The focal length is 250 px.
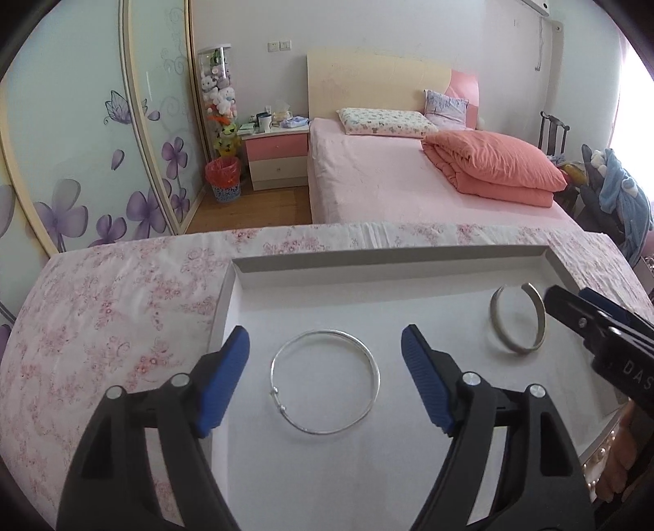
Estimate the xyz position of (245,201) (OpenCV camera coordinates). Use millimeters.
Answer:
(-586, -474, 1717)

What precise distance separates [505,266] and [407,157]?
1.18 m

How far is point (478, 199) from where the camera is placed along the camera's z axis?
0.94 meters

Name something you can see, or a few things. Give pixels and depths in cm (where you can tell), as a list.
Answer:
- thin silver bangle (326, 382)
- pearl strand (593, 470)
- pink bed (409, 180): 101.0 cm
- nightstand (276, 157): 163.5 cm
- shallow white tray (393, 255): 19.3 cm
- red bin (223, 180): 157.8 cm

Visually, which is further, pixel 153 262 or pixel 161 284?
pixel 153 262

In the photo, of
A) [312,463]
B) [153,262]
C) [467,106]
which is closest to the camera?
[312,463]

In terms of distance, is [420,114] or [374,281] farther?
[420,114]

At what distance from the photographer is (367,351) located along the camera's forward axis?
0.16 m

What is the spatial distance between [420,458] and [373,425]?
3.8cm

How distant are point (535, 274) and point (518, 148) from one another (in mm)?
1119

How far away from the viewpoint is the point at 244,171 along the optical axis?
1.82 m

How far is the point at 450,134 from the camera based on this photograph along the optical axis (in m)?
1.00

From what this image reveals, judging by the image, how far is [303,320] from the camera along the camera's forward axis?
0.591ft

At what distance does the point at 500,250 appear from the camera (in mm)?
199

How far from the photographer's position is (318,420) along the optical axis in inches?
5.13

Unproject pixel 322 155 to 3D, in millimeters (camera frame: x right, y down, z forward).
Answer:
(-20, -575, 1207)

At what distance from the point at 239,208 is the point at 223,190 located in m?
0.19

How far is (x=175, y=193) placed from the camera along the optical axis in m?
1.35
